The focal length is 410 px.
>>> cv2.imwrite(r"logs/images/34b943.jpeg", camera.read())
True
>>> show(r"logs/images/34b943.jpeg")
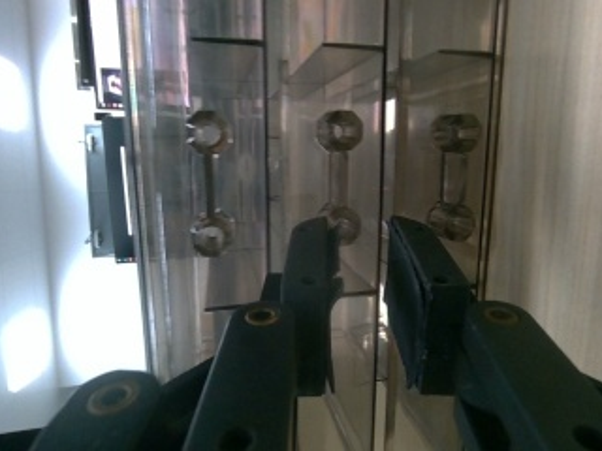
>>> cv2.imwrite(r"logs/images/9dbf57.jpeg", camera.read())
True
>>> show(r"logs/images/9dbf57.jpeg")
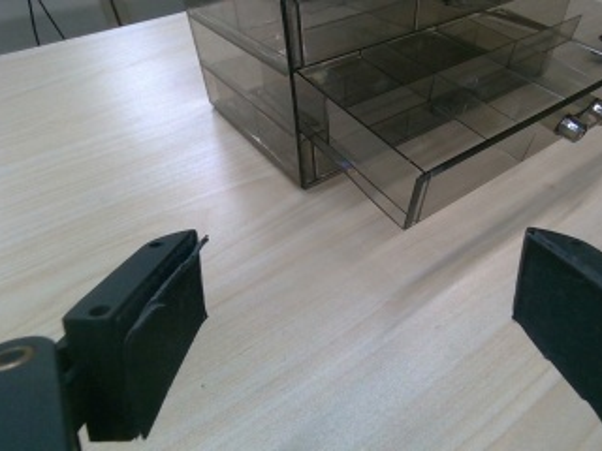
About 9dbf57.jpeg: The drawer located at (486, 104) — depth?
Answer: It's roughly 0.294 m from the lens.
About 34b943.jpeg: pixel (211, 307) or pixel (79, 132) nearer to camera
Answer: I'd say pixel (211, 307).
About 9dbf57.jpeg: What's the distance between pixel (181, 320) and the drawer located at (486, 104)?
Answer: roughly 0.286 m
